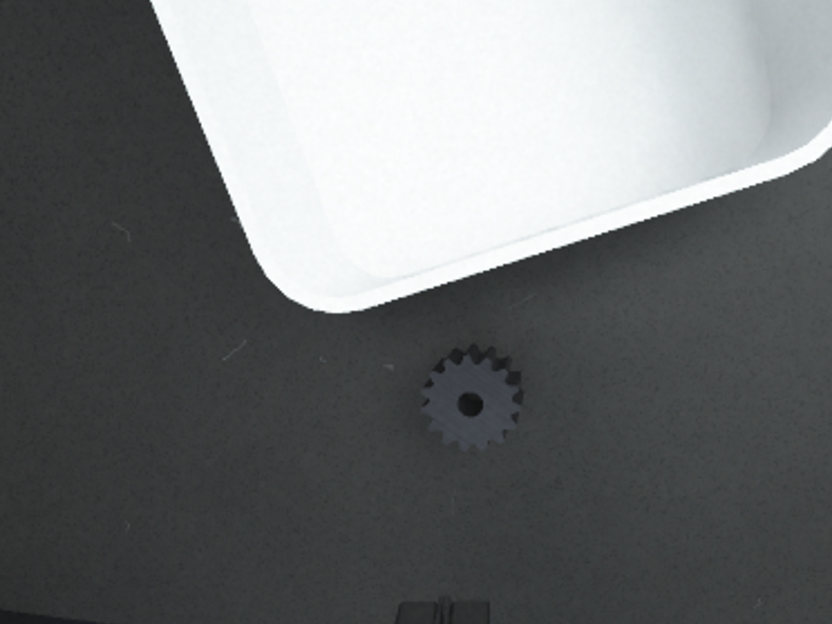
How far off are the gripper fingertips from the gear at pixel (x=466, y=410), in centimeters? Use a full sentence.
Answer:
Distance from the claw tips to the gear at pixel (x=466, y=410) is estimated at 10cm.
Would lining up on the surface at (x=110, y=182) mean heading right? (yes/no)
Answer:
no
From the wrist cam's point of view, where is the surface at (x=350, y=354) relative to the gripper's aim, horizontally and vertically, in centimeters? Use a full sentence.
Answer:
Aligning the claw with the surface at (x=350, y=354) in the tool frame takes 4cm to the left and 2cm up.
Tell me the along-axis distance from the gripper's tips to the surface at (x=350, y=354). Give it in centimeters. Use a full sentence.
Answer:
The gripper's remaining advance to be level with the surface at (x=350, y=354) is 11cm.
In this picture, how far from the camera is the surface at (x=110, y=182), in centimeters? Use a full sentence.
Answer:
The surface at (x=110, y=182) appears at a camera distance of 20cm.
